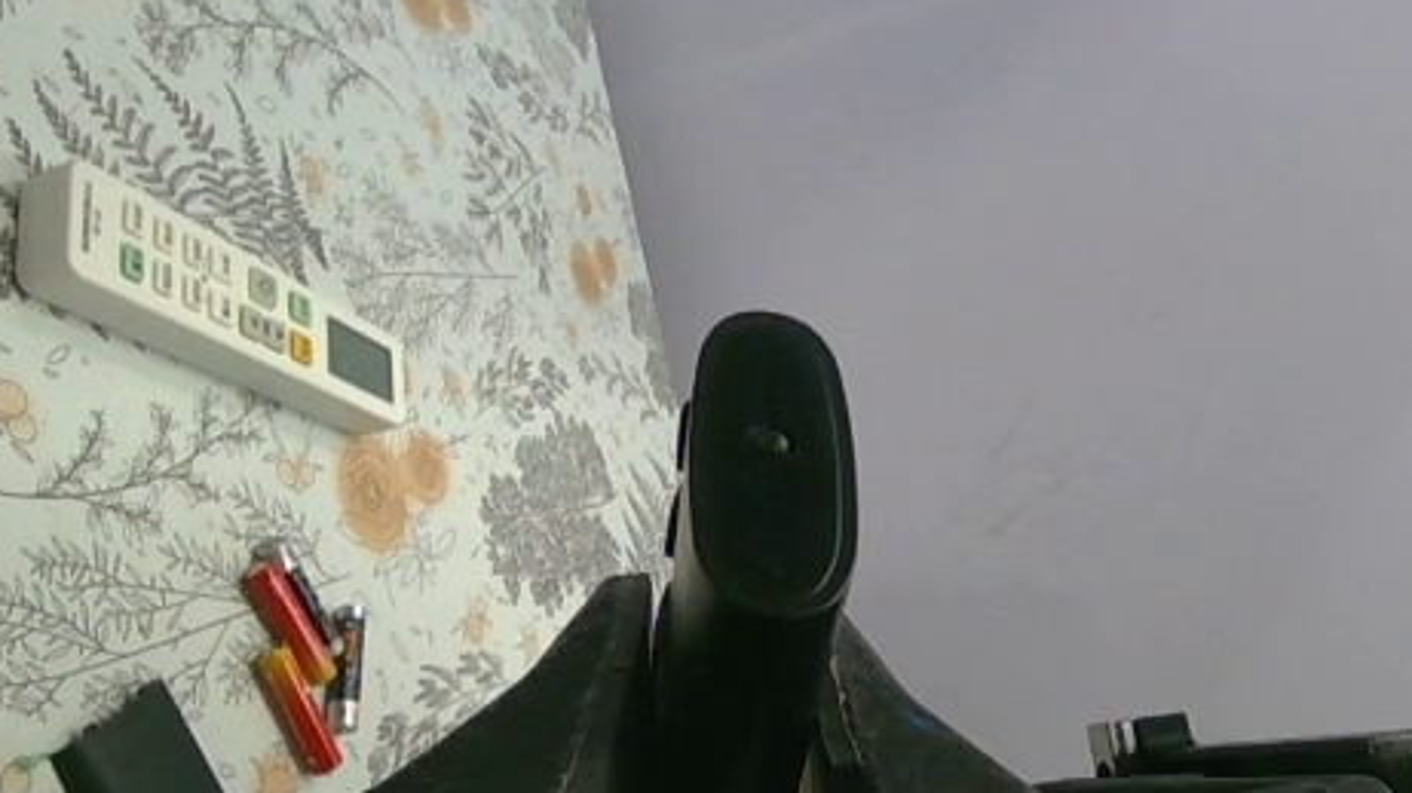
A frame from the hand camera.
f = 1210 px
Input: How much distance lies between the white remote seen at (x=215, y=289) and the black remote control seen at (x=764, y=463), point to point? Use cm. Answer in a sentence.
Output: My estimate is 30.3 cm.
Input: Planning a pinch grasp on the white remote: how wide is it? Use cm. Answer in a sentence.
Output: I'd put it at 3.8 cm.
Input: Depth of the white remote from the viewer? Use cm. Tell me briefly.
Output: Around 35.3 cm.
